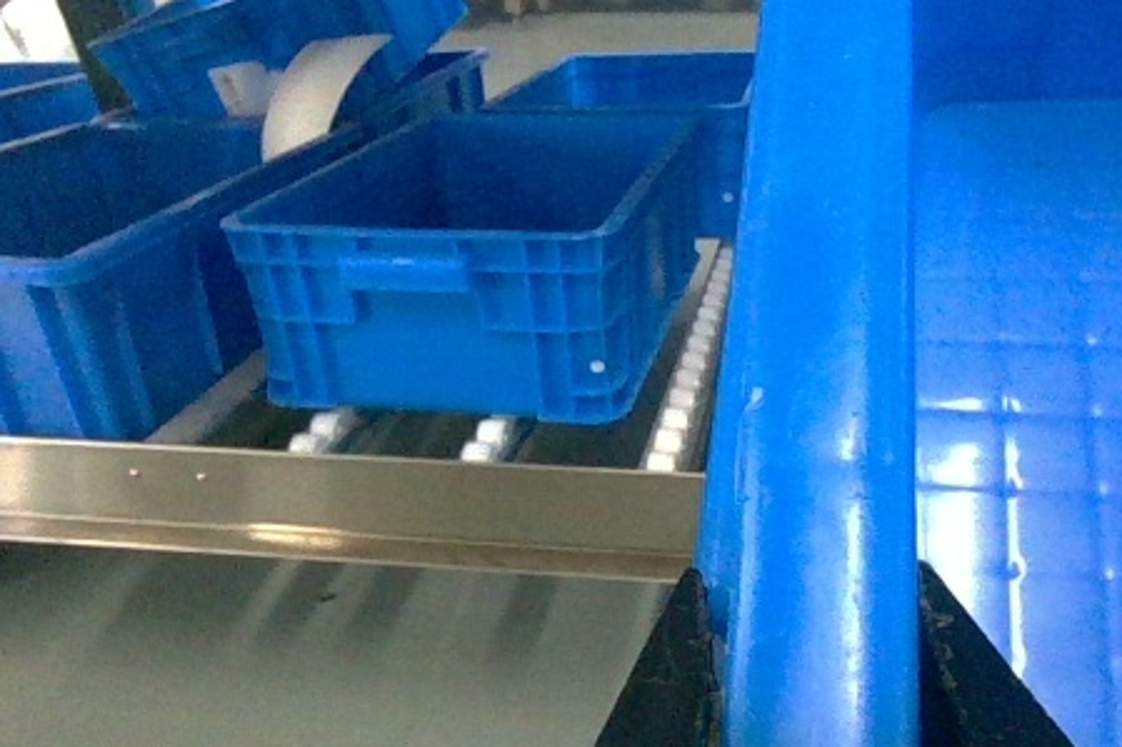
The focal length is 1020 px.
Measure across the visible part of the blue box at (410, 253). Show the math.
Real size ≈ 39.3 cm
Endpoints: (224, 241), (691, 272)
Apparent size = √((691 - 224)² + (272 - 241)²) = 468 px
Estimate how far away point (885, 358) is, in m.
0.095
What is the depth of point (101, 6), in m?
1.134
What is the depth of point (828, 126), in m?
0.108
